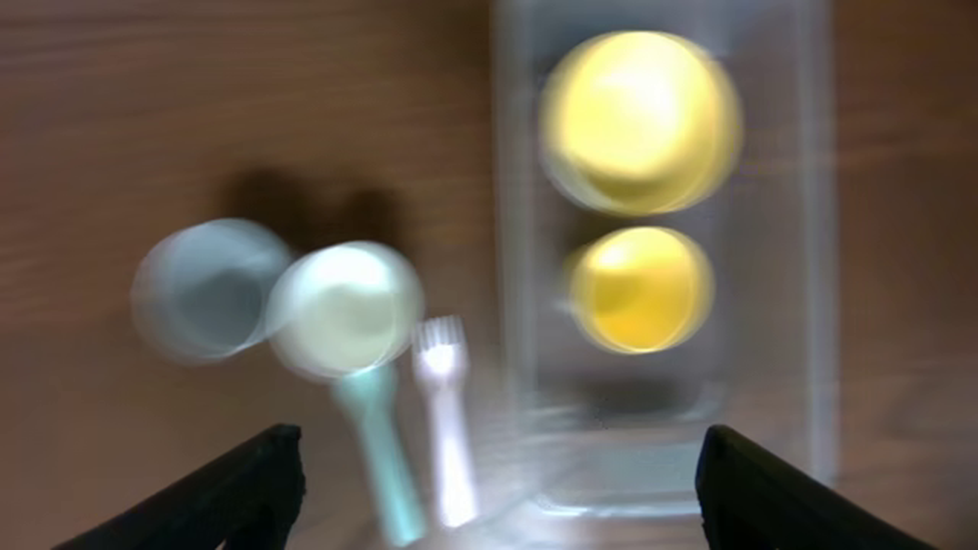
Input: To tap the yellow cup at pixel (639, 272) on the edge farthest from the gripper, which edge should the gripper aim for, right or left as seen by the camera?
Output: right
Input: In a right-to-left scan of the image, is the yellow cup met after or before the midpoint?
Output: before
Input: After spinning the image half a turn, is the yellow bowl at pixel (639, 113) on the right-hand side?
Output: no
